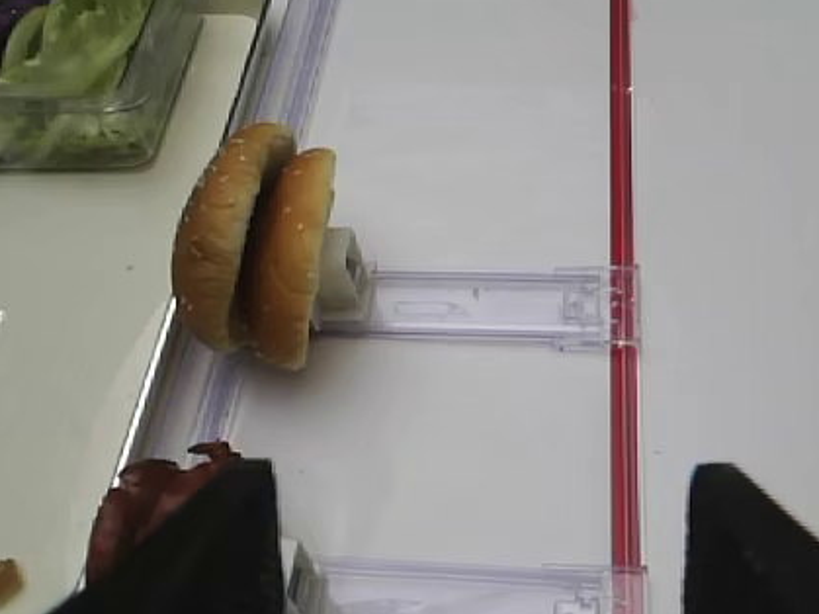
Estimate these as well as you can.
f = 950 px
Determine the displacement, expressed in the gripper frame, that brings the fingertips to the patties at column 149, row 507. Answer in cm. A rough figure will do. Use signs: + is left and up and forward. (+10, -10, +15)
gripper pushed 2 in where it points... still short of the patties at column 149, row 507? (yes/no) Yes.
